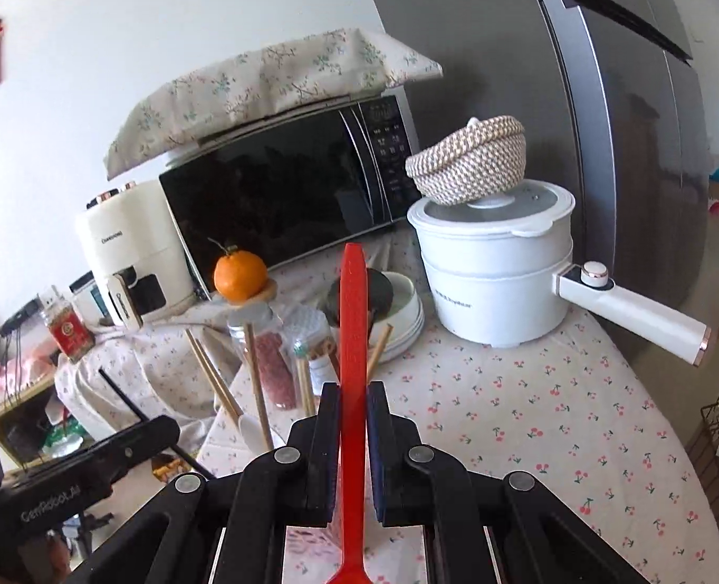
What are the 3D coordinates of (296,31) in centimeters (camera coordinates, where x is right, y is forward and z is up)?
(-16.9, 67.6, 72.6)

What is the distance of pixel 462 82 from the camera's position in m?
0.556

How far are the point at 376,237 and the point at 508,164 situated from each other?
35.4 centimetres

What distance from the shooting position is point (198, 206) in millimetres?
487

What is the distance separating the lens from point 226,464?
0.349 m

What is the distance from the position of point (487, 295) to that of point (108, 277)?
672mm

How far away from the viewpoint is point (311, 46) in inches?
16.75

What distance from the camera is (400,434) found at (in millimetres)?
90

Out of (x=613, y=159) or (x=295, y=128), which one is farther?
(x=295, y=128)

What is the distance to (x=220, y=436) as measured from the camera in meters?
0.396

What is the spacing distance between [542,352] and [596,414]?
123mm

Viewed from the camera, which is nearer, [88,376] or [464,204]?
[464,204]

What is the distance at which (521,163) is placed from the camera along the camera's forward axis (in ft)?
1.148

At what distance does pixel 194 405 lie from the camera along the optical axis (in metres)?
0.616

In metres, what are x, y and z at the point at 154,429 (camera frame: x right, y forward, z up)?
(-0.112, 0.140, -0.073)

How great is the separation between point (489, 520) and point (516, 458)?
26.7 cm

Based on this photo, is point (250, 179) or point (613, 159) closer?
point (613, 159)

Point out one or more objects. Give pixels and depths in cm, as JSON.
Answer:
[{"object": "red plastic spoon", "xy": [353, 361], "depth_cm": 11.1}]
